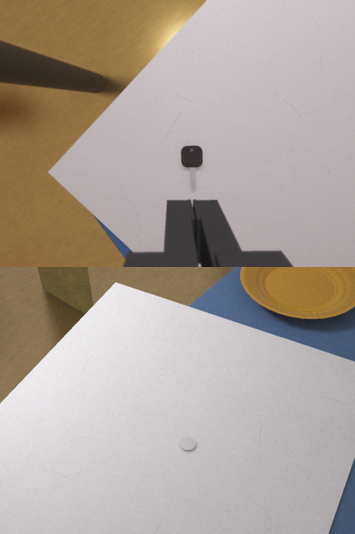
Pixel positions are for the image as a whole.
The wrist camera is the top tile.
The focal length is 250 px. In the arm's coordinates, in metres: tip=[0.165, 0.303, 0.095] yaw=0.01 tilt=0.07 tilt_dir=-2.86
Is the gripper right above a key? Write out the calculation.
Key: pixel (192, 161)
Spot straight below the gripper: (190, 163)
Error right in the image ≈ 0.002 m
Error up in the image ≈ 0.003 m
Image right, in the arm's axes = (cos(yaw), sin(yaw)) = (cos(0.01), sin(0.01)) = (1.000, 0.010)
Image up, in the arm's axes = (-sin(yaw), cos(yaw)) = (-0.010, 1.000)
Move = error right × image right + error up × image up = 0.002 × (1.000, 0.010) + 0.003 × (-0.010, 1.000) = (0.002, 0.003) m
Target = tip + move = (0.165, 0.303) + (0.002, 0.003) = (0.167, 0.306) m
Distance to move = √(0.002² + 0.003²) = 0.004 m
Lined up (within 0.02 m)? 0.004 < 0.02, so yes
